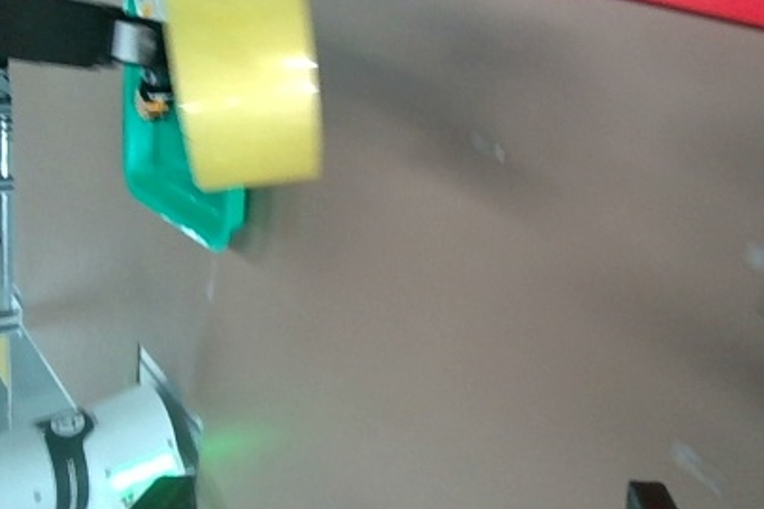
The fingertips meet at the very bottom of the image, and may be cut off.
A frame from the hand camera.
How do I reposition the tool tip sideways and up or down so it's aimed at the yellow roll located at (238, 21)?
8.0 cm to the left / 12.9 cm up
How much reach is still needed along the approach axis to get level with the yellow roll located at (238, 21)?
Approximately 14.8 cm
